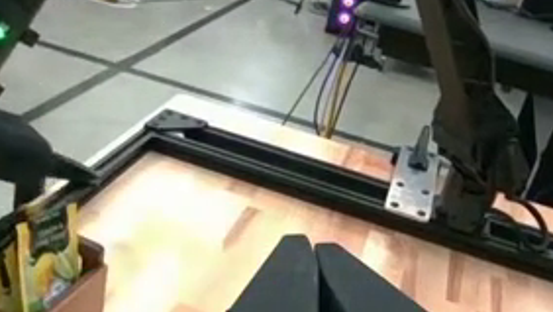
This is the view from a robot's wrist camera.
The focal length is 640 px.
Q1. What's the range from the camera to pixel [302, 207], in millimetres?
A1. 698 mm

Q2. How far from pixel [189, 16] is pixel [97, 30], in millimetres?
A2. 701 mm

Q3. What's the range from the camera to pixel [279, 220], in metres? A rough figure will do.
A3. 0.66 m

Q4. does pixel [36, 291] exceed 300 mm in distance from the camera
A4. yes

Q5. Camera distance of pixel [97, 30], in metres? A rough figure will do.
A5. 3.43 m

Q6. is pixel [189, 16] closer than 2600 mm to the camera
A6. no

